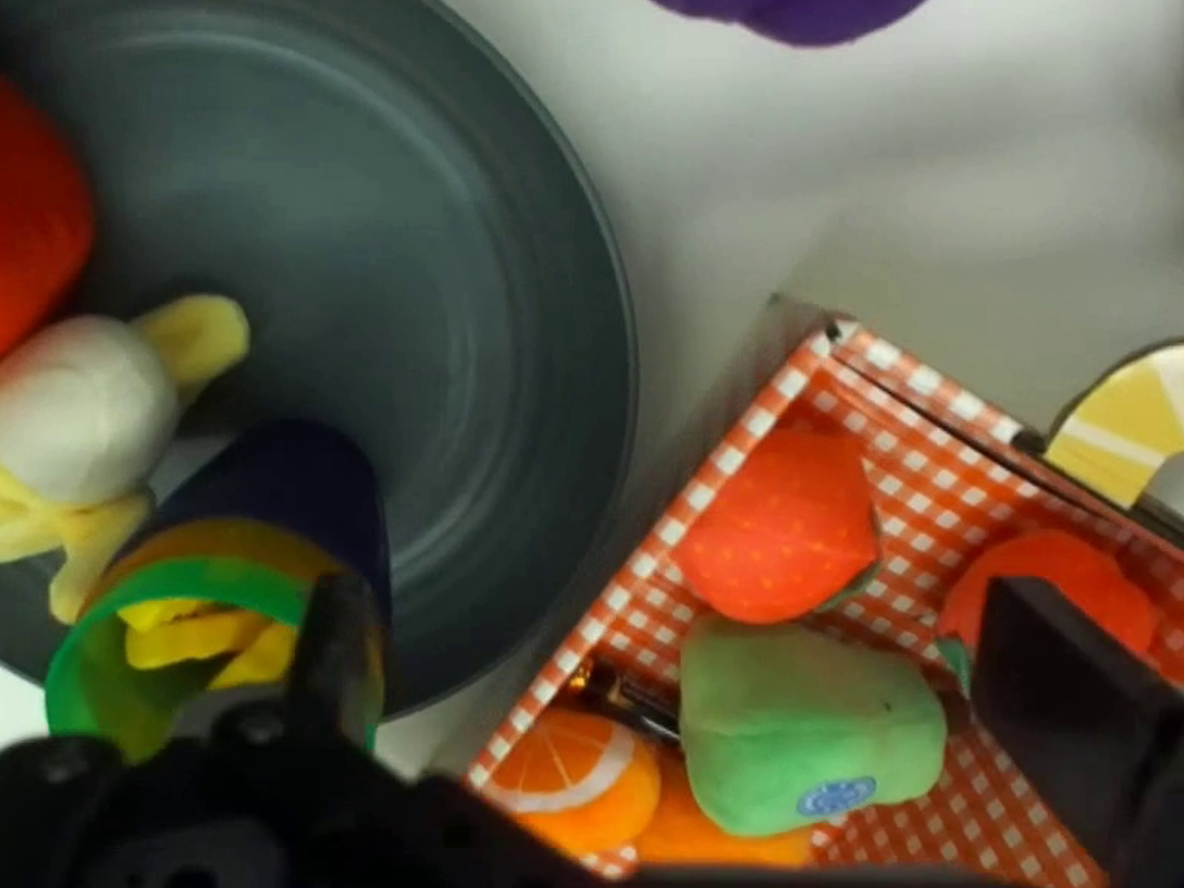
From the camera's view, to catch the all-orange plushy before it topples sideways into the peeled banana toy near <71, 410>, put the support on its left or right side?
left
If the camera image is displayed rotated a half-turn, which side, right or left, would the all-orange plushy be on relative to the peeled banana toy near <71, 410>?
left
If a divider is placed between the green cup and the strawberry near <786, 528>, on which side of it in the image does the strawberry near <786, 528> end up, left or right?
right
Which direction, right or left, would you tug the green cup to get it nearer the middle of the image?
right
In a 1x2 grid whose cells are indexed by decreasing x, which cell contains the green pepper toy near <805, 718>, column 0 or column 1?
column 0
